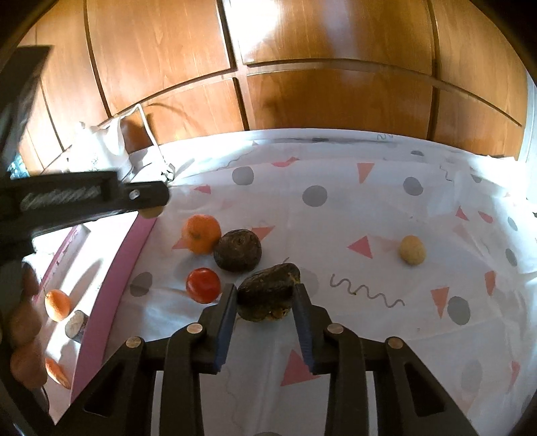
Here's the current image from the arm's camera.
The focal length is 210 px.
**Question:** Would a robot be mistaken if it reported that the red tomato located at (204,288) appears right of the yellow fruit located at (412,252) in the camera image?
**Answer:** yes

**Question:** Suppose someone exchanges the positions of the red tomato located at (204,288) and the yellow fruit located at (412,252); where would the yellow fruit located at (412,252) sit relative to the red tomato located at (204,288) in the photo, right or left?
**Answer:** left

